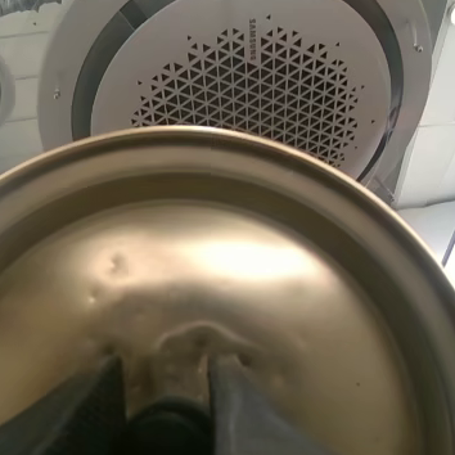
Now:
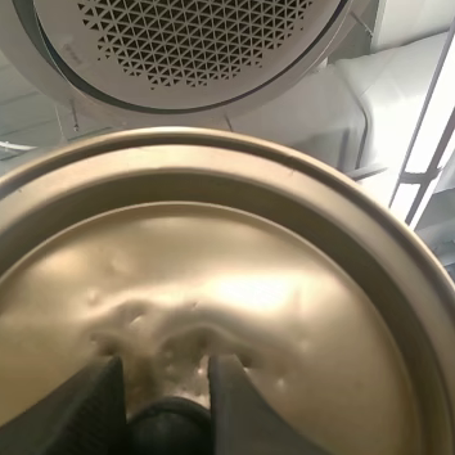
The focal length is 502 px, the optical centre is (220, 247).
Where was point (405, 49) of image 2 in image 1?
[425, 210]
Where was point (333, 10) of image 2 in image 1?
[360, 173]
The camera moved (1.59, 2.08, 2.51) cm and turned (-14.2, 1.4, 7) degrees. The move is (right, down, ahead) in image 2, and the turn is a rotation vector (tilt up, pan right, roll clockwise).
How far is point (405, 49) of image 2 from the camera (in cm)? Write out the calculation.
In image 1: (425, 210)
Lens distortion: small
With the camera's turn undone = (425, 210) rotated by (14.2, -1.4, -7) degrees = (408, 55)
Parallax in y = 55 - 49 = 6 px, too small to triangulate
Depth by eye ≈ 181.6 cm
